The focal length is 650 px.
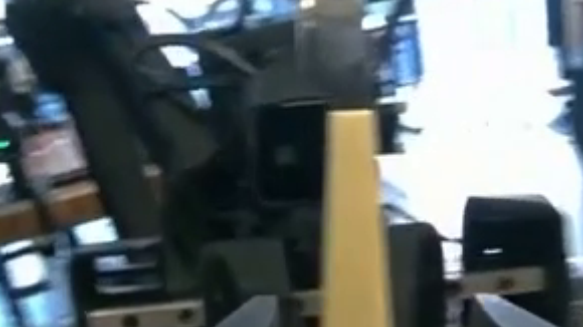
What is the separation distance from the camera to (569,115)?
3581 mm

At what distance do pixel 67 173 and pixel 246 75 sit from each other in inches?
54.85

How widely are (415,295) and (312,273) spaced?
1.63 inches

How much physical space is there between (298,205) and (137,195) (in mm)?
288

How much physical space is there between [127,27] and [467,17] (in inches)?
170.11

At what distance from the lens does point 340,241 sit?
152 mm

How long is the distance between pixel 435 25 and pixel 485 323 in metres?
4.609

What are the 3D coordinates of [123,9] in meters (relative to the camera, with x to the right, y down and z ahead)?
(-0.112, -0.103, 0.455)

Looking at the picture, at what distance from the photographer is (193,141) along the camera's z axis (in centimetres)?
39.6

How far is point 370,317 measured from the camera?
0.492 feet

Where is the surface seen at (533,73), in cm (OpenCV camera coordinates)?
(163.4, -60.7, 439.5)

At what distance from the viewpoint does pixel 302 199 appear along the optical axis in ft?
0.850

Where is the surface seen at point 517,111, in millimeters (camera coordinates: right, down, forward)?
(1493, -344, 4291)

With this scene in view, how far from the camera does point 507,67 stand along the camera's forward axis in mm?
4446

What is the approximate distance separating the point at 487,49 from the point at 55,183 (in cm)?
357.5

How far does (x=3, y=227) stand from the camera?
1.458 m

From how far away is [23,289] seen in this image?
9.180 ft

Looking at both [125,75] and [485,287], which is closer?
[485,287]

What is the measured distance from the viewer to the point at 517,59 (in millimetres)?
4430
